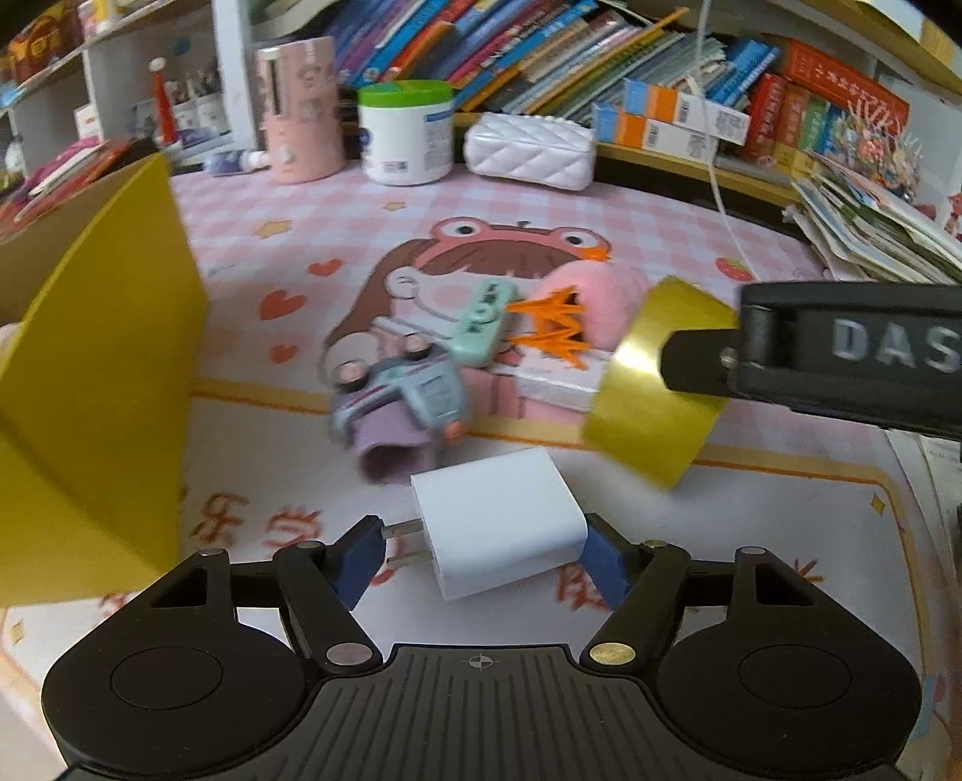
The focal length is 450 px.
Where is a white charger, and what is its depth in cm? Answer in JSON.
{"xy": [499, 519], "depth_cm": 13.2}
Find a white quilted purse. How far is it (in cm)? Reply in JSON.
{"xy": [542, 150], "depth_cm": 35.7}
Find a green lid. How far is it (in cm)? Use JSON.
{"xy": [419, 91], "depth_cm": 32.3}
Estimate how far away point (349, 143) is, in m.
0.438
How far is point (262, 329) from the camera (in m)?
0.250
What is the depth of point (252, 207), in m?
0.368
